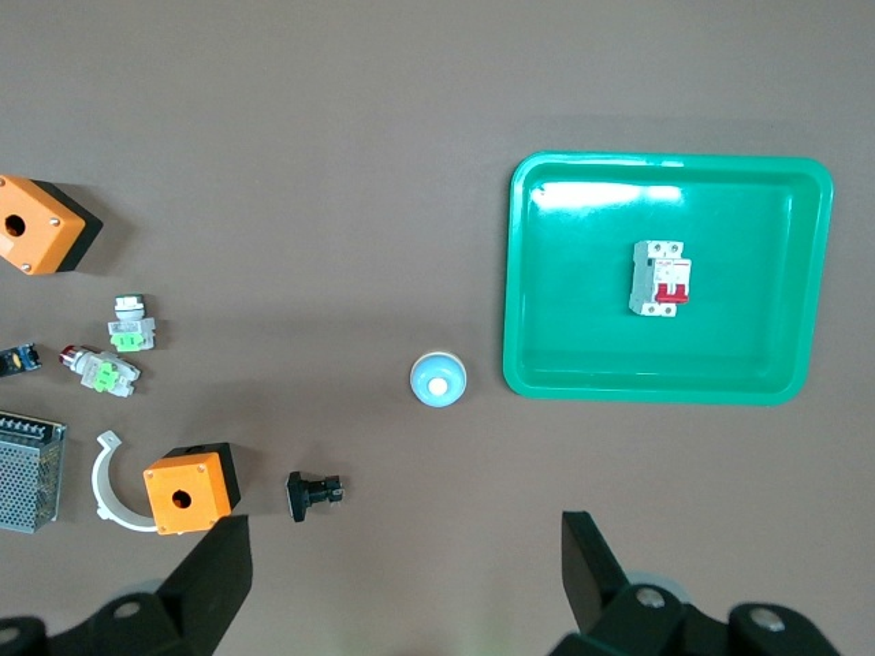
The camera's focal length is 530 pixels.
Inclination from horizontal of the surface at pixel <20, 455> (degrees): 1
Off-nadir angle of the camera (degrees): 10
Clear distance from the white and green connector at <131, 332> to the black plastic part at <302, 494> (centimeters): 21.5
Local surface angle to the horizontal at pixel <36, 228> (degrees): 4
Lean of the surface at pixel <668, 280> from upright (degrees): 81
